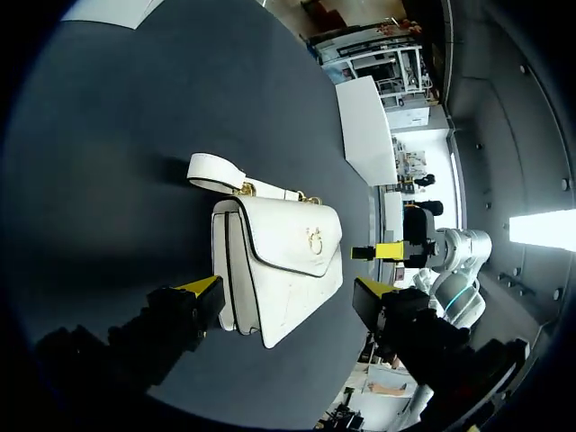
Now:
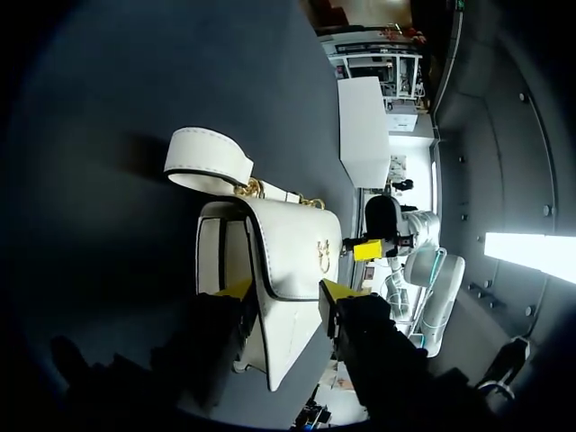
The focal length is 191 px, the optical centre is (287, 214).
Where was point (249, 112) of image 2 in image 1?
[245, 131]
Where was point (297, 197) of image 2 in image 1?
[296, 195]
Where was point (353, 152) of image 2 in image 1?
[358, 152]
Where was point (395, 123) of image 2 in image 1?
[409, 119]
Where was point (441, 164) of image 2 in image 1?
[459, 154]
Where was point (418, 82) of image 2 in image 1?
[424, 73]
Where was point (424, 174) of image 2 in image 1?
[444, 166]
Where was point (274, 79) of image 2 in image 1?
[265, 99]
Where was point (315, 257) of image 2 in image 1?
[305, 241]
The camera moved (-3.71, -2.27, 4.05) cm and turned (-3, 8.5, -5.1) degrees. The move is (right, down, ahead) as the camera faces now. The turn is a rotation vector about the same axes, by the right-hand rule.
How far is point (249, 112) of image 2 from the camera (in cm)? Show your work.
In image 1: (245, 131)
Lens distortion: too large to triangulate
Depth by eye ≈ 16.2 cm
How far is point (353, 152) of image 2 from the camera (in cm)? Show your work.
In image 1: (358, 152)
Lens distortion: too large to triangulate
Depth by eye ≈ 51.1 cm
